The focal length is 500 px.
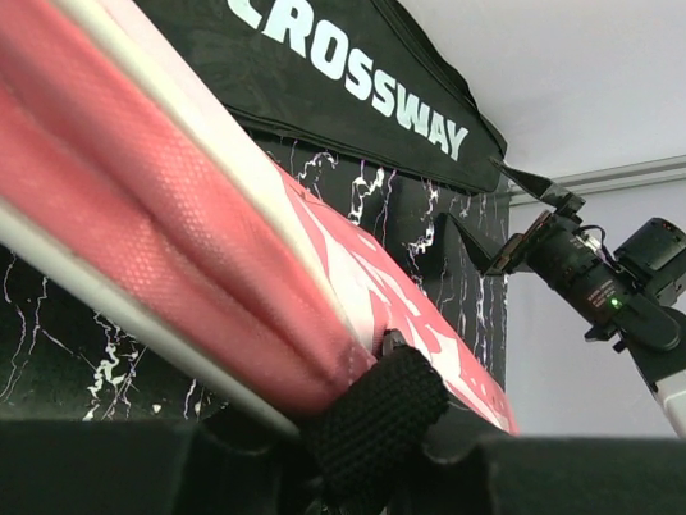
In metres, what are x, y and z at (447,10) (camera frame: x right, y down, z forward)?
(0.107, -0.252, 0.516)

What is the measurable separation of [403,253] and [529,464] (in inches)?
18.41

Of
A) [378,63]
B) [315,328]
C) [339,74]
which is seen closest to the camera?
[315,328]

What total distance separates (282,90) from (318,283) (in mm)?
311

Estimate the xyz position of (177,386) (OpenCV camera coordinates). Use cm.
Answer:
(-9.3, 7.3, 28.1)

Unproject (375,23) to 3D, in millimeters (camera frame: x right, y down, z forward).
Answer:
(32, -226, 490)

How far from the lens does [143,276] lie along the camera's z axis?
7.3cm

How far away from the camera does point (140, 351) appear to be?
26.5cm

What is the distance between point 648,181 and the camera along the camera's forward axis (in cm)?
72.4

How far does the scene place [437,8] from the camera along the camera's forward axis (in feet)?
1.686

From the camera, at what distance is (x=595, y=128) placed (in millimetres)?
672

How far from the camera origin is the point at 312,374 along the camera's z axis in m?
0.087

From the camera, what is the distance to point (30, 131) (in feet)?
0.219

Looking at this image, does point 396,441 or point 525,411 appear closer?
point 396,441

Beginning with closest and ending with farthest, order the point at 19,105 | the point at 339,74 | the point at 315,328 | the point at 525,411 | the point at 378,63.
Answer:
1. the point at 19,105
2. the point at 315,328
3. the point at 339,74
4. the point at 378,63
5. the point at 525,411

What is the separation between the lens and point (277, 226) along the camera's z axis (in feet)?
0.277

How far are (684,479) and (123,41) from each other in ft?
0.260

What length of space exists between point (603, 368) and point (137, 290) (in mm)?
750

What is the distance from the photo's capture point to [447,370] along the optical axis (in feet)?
1.139

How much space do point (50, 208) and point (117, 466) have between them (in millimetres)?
47

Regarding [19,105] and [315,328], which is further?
[315,328]

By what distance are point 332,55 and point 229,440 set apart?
40.5cm

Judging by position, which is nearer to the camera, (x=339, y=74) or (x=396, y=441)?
(x=396, y=441)
